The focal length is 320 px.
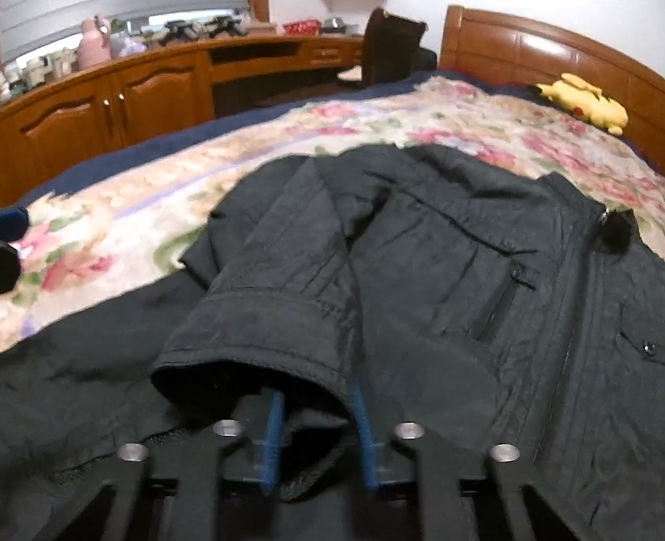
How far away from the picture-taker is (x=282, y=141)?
506 mm

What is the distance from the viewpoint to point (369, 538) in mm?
86

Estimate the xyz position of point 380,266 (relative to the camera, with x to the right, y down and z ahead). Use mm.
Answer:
(35, -3, 232)

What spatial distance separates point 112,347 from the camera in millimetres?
150

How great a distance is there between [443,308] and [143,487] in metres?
0.192

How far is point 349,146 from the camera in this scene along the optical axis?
1.578 feet

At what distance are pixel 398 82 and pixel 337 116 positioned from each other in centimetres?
72.6

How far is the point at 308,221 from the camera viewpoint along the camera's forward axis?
188 millimetres

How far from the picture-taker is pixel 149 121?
87.3 cm

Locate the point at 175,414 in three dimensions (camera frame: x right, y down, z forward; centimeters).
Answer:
(-7.6, 6.9, 13.0)

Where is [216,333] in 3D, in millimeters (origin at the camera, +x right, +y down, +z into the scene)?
(-42, 23, 110)

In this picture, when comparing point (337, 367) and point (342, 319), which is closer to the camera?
point (337, 367)

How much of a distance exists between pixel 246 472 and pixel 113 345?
140 mm

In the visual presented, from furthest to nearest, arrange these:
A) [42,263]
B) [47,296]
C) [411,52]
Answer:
[411,52], [42,263], [47,296]

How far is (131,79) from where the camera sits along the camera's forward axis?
2.453ft

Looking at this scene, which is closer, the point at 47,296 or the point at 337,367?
the point at 337,367

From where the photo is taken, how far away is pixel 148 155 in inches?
18.64

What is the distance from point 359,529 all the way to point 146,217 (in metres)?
0.348

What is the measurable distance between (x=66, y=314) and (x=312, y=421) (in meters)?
0.214

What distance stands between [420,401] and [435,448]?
0.072 meters

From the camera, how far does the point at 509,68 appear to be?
1.209m

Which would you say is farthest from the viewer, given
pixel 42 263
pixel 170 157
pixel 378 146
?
pixel 170 157

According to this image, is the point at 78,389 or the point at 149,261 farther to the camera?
the point at 149,261
